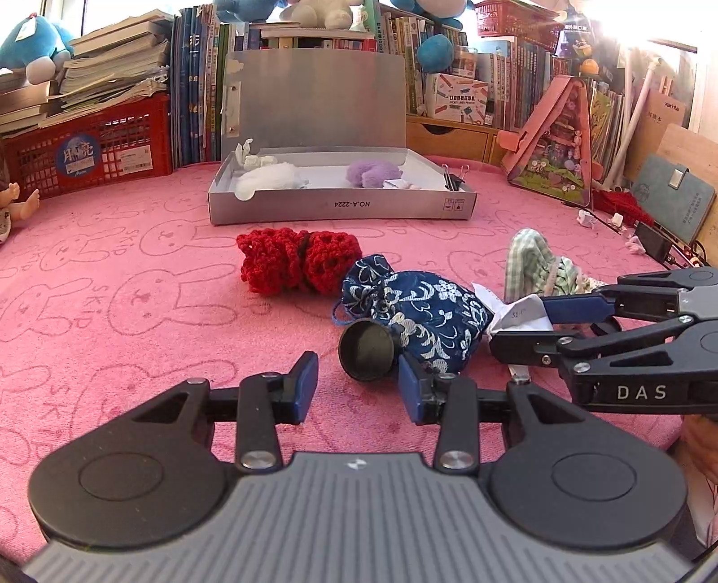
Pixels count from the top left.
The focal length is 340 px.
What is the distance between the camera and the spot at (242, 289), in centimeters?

23.6 cm

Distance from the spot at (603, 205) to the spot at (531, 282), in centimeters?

49.3 cm

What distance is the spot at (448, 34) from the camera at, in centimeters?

53.9 cm

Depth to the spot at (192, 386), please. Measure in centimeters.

8.8 cm

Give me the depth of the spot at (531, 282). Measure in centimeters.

22.9 cm

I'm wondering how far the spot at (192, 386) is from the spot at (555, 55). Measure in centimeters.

93.3 cm

